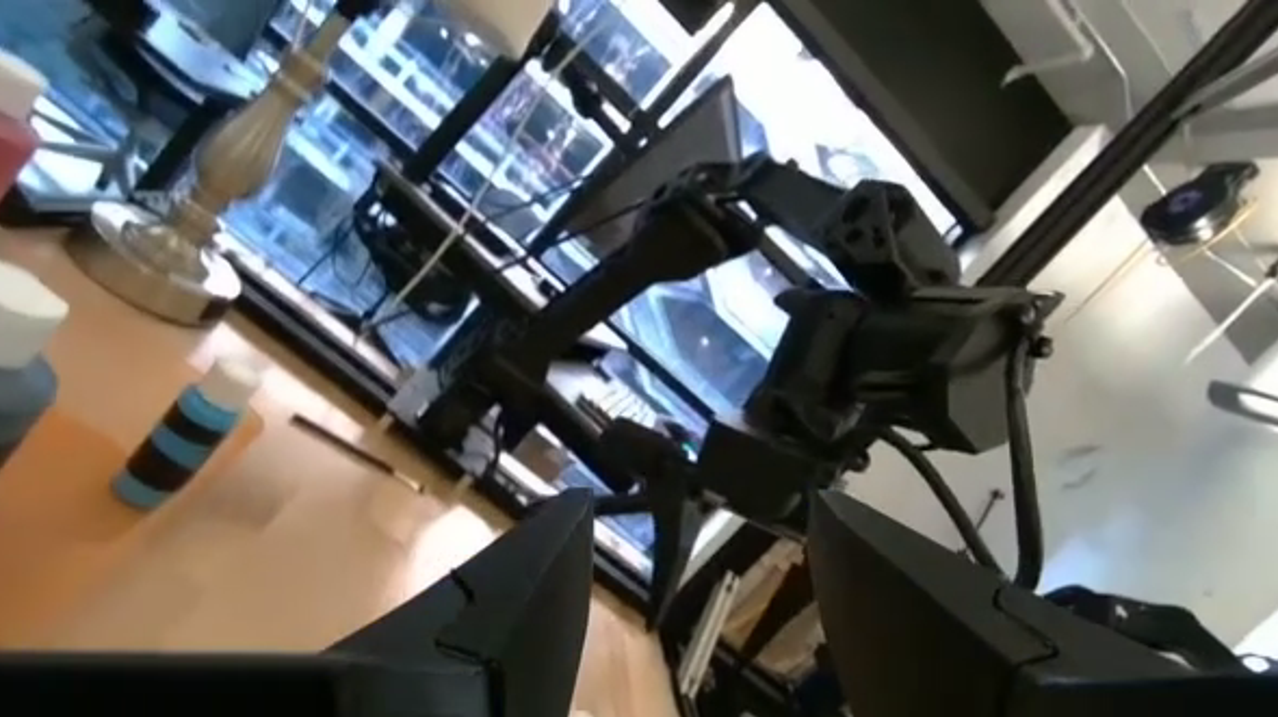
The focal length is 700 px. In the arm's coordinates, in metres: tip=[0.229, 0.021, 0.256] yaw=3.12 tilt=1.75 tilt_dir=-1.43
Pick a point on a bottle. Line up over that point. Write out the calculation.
Bottle: at (1, 315)
Where the gripper would land: below the image
Error right in the image: about -0.169 m
Error up in the image: about 0.101 m
Image right, in the arm's axes = (cos(yaw), sin(yaw)) = (cos(3.12), sin(3.12)) = (-1.000, 0.022)
Image up, in the arm's axes = (-sin(yaw), cos(yaw)) = (-0.022, -1.000)
Move = error right * image right + error up * image up = -0.169 * (-1.000, 0.022) + 0.101 * (-0.022, -1.000) = (0.167, -0.105) m
Goal = tip + move = (0.229, 0.021) + (0.167, -0.105) = (0.396, -0.084) m
Length of the move = sqrt(0.167^2 + (-0.105)^2) = 0.197 m
Lined up before moving (within 0.02 m)? 0.197 >= 0.02, so no
